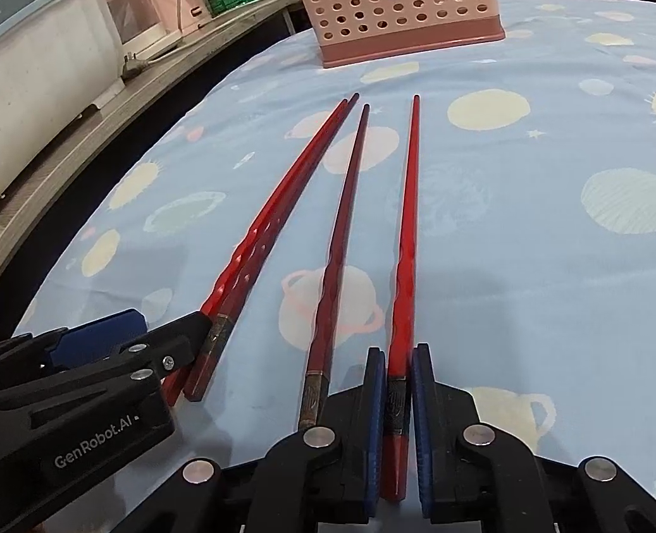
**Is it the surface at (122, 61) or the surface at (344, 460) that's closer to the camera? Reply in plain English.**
Weighing the surface at (122, 61) against the surface at (344, 460) for camera distance, the nearer is the surface at (344, 460).

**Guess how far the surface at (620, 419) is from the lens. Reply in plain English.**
The camera sees the surface at (620, 419) at a depth of 0.085 m.

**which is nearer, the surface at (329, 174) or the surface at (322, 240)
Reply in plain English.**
In this photo, of the surface at (329, 174) and the surface at (322, 240), the one closer to the camera is the surface at (322, 240).

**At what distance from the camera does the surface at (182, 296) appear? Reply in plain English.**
In camera coordinates, the surface at (182, 296) has a depth of 0.200 m.

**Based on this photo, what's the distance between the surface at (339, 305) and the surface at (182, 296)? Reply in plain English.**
The real-world distance between the surface at (339, 305) and the surface at (182, 296) is approximately 0.095 m.

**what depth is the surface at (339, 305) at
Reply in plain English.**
From where the picture was taken, the surface at (339, 305) is about 0.155 m away.

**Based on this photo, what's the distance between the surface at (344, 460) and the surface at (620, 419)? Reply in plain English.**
Taking depth into account, the surface at (344, 460) and the surface at (620, 419) are 0.082 m apart.

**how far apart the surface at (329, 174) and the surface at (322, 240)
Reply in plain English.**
Straight-line distance, the surface at (329, 174) to the surface at (322, 240): 0.054 m.

